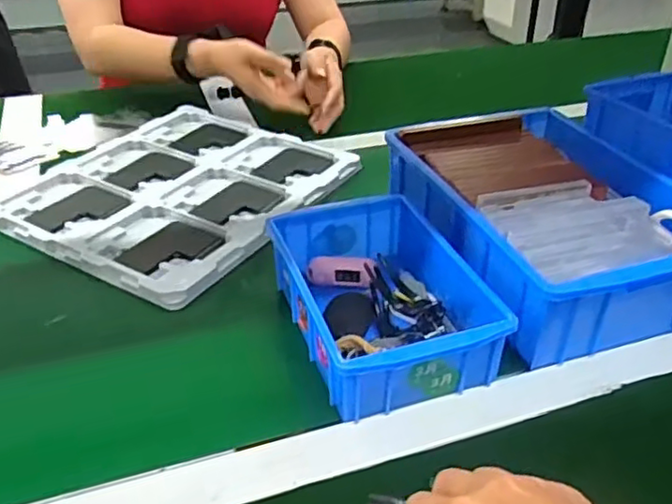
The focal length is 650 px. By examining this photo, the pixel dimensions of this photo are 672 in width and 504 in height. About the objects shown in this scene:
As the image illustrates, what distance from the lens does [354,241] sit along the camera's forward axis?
596 millimetres

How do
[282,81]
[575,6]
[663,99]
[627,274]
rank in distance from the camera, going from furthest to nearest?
[575,6]
[282,81]
[663,99]
[627,274]

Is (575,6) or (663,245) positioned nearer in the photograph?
(663,245)

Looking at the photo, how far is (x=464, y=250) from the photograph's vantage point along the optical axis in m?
0.558

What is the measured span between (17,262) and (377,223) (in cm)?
33.0

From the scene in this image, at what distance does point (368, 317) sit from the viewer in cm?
52.7

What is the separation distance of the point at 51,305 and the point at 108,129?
35.4cm

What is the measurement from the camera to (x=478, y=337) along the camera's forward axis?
44.0 centimetres

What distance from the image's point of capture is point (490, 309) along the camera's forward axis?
470 mm

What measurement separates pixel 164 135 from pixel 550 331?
1.771 ft

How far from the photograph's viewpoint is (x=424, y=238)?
55.2 centimetres

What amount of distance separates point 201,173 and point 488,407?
42.2 centimetres

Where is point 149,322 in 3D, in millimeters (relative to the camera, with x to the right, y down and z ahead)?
(-155, 59, 541)

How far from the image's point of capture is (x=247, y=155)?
30.32 inches

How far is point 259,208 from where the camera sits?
26.48 inches

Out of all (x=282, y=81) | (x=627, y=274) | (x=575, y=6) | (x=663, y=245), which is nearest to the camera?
(x=627, y=274)

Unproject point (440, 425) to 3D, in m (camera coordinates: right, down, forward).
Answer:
(0.073, 0.123, 0.457)

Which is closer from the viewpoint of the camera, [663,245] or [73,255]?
[663,245]

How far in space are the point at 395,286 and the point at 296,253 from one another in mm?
93

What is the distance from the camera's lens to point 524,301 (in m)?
0.477

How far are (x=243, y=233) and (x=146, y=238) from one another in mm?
95

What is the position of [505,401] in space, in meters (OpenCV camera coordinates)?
(0.122, 0.108, 0.466)

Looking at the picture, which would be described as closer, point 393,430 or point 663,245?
point 393,430
